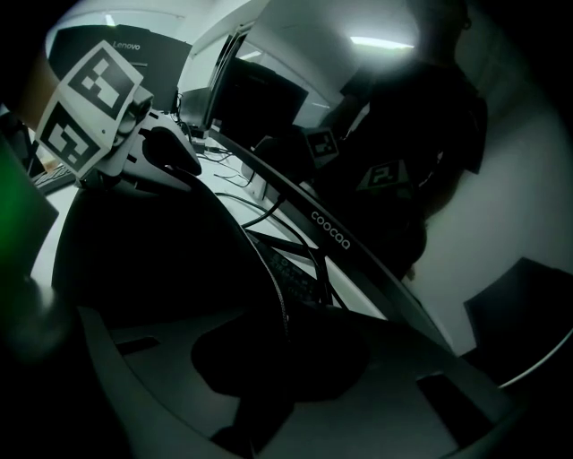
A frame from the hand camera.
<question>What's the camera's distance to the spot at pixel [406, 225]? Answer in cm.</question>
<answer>7.6 centimetres.</answer>
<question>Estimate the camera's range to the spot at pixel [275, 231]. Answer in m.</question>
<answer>0.250 metres.</answer>
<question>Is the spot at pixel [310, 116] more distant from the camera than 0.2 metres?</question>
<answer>No.</answer>
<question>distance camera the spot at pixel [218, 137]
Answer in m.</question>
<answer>0.208 metres.</answer>
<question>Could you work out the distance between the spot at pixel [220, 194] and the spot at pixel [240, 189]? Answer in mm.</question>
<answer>58 millimetres.</answer>
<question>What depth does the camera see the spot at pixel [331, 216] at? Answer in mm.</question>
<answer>112 millimetres.</answer>
